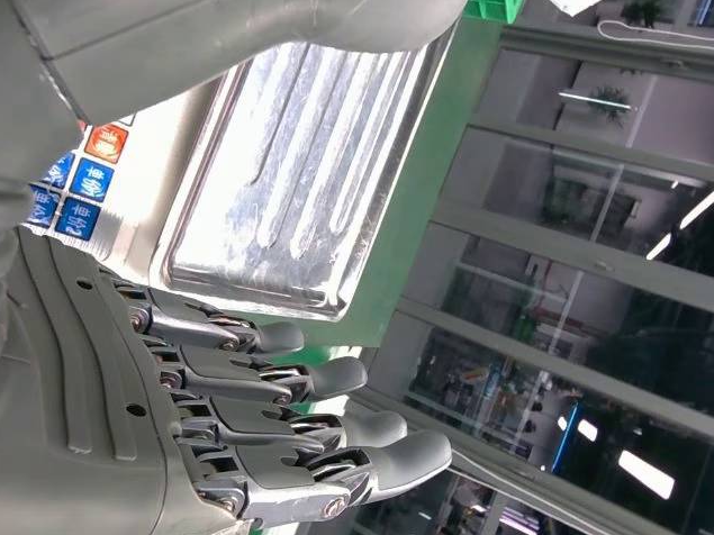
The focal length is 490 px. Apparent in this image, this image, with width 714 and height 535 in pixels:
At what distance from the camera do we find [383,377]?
9.593 ft

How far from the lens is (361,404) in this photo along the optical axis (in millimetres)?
2738

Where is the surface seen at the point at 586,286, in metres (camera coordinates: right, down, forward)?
(1.285, 0.104, 2.743)

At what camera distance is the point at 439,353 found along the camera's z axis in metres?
2.892

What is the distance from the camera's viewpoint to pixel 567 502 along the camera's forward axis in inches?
93.33

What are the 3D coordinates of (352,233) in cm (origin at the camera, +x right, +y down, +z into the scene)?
(-0.4, -3.0, 42.7)

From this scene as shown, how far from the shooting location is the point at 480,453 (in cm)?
257.6

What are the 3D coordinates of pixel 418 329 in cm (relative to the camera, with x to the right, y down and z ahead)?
(37.2, 37.7, 294.4)

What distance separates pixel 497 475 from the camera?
2.466 m

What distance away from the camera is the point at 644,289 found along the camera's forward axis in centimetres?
258.9

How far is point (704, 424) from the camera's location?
2326 millimetres

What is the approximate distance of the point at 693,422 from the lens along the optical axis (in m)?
2.344
